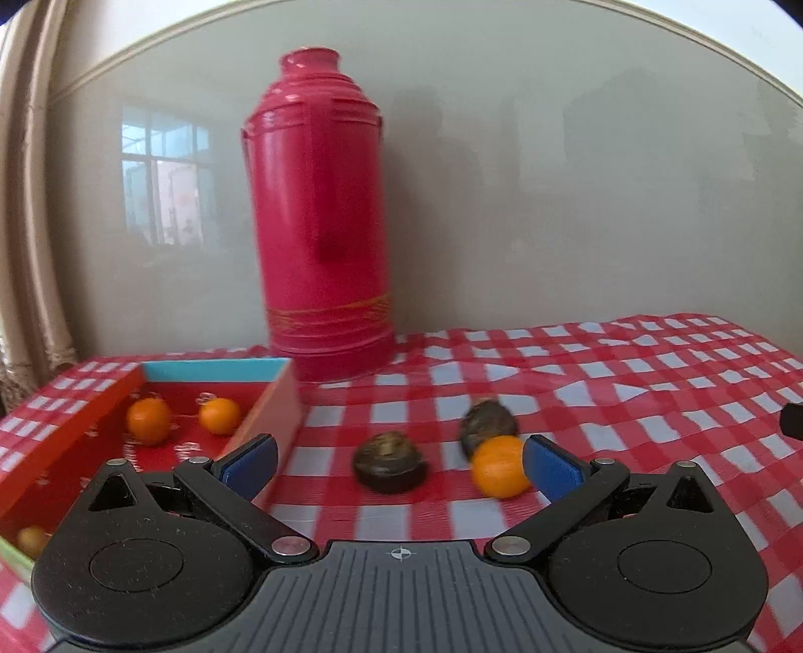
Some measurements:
Q1. If a spotlight sweeping sideways lit the tall red thermos first and then the orange at pixel <500, 466>, which way was it moving, right or left?
A1. Right.

Q2. If the two objects switched spots, which would shift right in the camera's view, the tall red thermos or the orange at pixel <500, 466>?
A2. The tall red thermos.

Q3. Trimming the image from the top edge downward, which of the tall red thermos or the dark brown fruit at pixel <390, 461> stays visible longer?
A3. The dark brown fruit.

Q4. At the same range, which of the dark brown fruit at pixel <390, 461> or the tall red thermos would return fewer points to a depth camera?
A4. The dark brown fruit.

Q5. Which would a tape measure from the camera show a bigger reading for, the orange at pixel <500, 466> or the tall red thermos?
A5. The tall red thermos.

Q6. Which would a tape measure from the camera show a smaller reading for, the orange at pixel <500, 466> or the tall red thermos?
A6. The orange.

